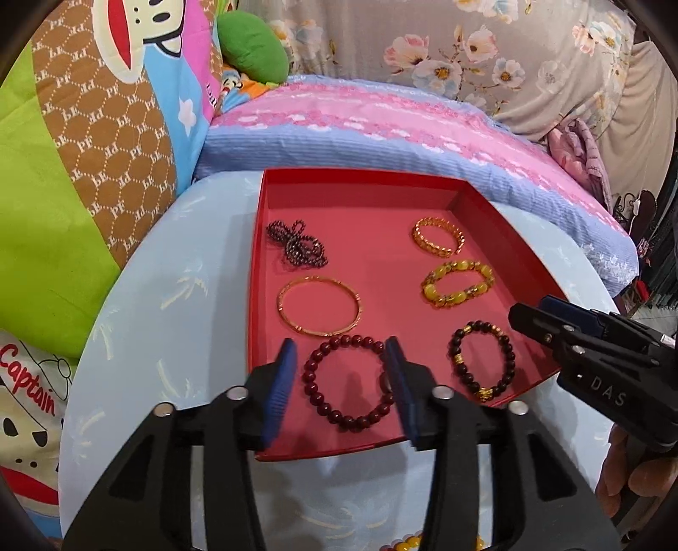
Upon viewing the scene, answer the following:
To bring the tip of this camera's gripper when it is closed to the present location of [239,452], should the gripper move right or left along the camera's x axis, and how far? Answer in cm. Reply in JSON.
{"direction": "left", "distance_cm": 2.6}

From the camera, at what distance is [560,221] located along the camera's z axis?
15.58 inches

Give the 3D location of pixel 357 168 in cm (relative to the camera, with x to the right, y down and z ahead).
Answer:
(1.9, -11.0, 25.3)

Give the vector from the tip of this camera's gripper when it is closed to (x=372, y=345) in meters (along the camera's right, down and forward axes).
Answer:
(0.023, 0.013, 0.040)

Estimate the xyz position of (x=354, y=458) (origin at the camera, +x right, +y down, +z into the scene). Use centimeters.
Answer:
(0.9, 10.5, 12.3)

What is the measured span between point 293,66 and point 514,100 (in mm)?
1001

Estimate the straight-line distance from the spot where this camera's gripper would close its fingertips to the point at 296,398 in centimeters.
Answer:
4.8

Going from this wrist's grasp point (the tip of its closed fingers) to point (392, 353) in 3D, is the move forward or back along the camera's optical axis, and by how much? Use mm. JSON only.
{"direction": "back", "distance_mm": 27}

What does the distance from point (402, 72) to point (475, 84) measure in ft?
1.107

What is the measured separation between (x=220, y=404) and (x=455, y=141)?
0.595 metres

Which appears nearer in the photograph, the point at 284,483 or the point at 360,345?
the point at 284,483

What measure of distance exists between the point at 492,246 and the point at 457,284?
7.4 centimetres

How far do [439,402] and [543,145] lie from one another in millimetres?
1430

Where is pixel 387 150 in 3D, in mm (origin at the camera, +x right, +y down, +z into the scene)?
(75, -192, 365)

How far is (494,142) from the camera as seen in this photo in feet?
1.962

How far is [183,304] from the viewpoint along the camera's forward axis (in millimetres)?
176

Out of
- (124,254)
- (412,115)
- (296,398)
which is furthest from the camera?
(412,115)

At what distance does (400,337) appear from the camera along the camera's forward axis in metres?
0.182

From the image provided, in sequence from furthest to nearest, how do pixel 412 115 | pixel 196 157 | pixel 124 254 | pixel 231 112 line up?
pixel 412 115
pixel 231 112
pixel 196 157
pixel 124 254

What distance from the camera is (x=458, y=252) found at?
0.830 ft

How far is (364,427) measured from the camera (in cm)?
13.2

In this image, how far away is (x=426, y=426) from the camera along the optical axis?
62 millimetres

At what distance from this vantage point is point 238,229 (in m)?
0.244

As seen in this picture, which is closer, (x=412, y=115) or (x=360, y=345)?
(x=360, y=345)

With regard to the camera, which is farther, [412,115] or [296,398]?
[412,115]

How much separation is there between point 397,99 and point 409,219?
0.716m

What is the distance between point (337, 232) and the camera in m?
0.254
